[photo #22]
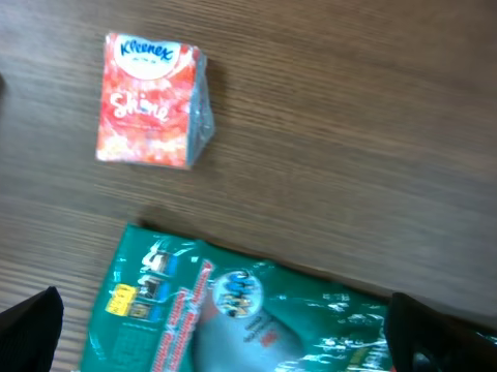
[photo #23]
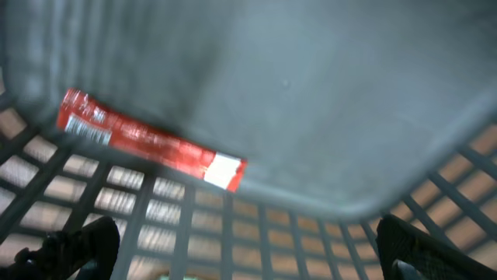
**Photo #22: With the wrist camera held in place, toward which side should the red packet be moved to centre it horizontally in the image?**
right

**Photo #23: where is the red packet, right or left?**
left

